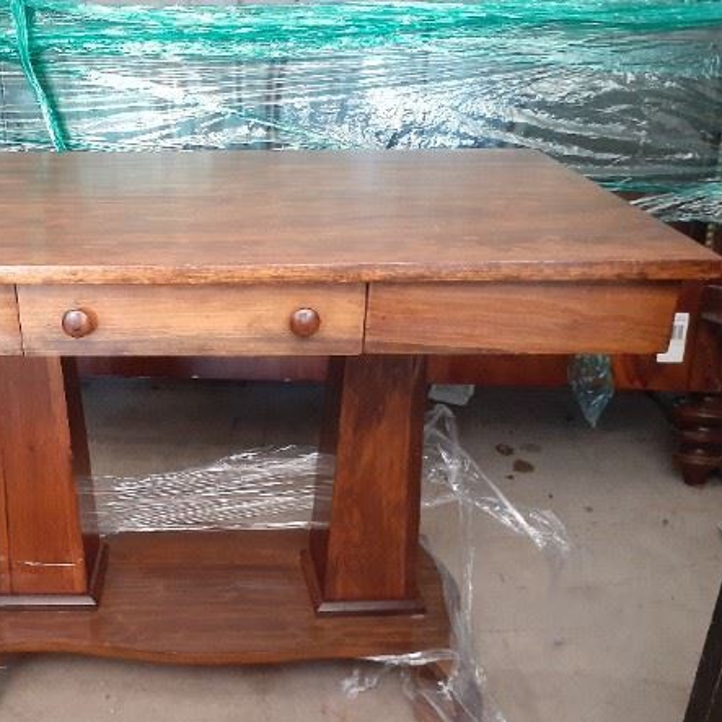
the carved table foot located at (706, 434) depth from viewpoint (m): 2.2
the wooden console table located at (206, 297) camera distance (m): 1.4
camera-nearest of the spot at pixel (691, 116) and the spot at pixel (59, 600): spot at pixel (59, 600)
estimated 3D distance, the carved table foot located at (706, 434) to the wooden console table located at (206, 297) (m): 1.2
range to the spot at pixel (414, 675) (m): 1.7
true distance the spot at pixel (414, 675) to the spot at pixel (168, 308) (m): 0.7
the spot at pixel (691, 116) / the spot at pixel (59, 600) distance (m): 1.2
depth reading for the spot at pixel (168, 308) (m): 1.4
